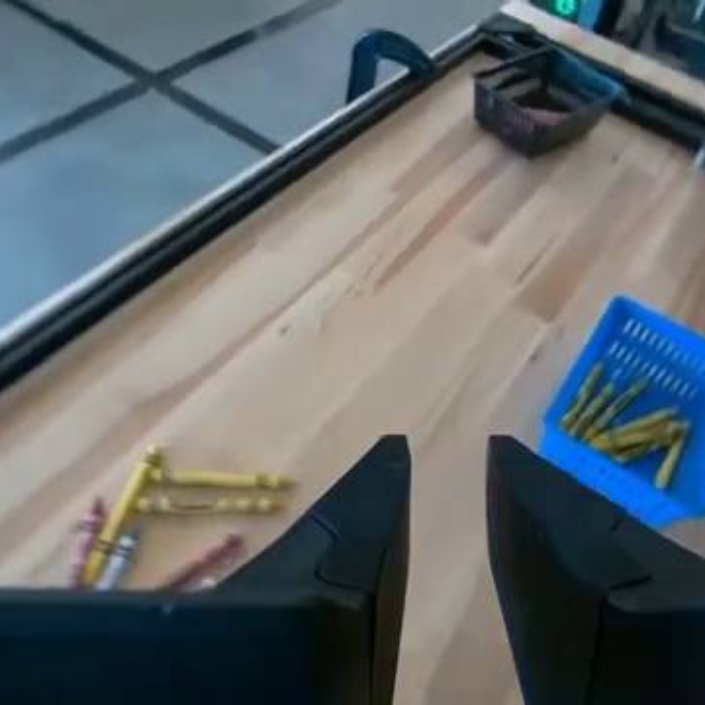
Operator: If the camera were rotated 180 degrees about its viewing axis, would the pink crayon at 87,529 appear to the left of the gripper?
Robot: no
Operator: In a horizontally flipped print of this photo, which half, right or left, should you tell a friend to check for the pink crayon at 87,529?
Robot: right
